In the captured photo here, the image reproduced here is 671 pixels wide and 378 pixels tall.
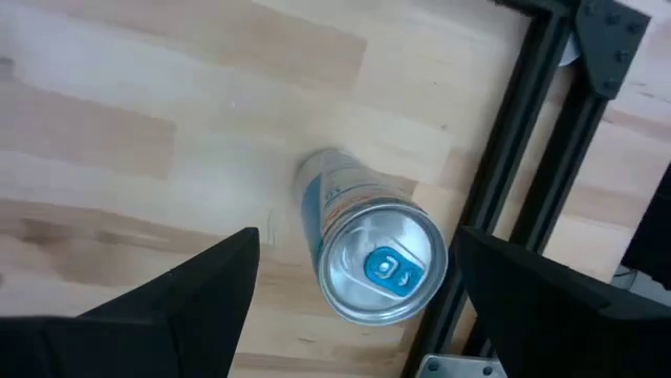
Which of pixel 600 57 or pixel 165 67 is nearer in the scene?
pixel 165 67

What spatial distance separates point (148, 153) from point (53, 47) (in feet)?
0.265

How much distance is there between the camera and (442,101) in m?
0.255

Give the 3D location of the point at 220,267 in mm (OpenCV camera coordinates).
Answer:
(-25, 18, 77)

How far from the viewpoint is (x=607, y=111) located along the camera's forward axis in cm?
28.3

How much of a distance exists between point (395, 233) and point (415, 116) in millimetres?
147

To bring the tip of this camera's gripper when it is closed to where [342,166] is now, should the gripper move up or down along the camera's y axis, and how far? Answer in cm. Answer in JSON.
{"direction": "up", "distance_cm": 3.0}

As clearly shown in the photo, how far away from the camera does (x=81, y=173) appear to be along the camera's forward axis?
0.228 m

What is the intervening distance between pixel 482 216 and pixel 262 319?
196mm

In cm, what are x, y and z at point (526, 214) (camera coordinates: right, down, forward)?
(16.4, 2.4, 28.7)

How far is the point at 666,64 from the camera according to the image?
27.9 cm

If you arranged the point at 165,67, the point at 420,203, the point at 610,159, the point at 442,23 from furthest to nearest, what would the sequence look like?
the point at 610,159 > the point at 420,203 > the point at 442,23 > the point at 165,67

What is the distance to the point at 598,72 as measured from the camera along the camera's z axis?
247 millimetres

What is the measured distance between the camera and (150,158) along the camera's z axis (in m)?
0.233

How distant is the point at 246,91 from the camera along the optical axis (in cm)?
23.2

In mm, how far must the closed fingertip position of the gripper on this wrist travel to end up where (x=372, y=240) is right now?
21

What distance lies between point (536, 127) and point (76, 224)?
35.4 cm

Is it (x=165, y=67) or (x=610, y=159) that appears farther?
(x=610, y=159)

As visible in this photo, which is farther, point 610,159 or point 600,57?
point 610,159

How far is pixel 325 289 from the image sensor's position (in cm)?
12.9

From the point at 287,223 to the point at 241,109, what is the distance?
0.089m

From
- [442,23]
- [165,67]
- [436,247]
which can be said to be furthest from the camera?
[442,23]

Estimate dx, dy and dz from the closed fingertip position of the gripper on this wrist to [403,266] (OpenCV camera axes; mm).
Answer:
(17, 13, 24)

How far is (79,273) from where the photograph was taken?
245 millimetres

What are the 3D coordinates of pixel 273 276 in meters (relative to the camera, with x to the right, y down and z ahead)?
(-0.047, 0.072, 0.271)

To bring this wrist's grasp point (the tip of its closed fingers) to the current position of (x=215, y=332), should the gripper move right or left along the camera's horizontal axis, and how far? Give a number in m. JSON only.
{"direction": "left", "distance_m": 0.036}

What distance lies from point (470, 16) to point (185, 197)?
0.792 ft
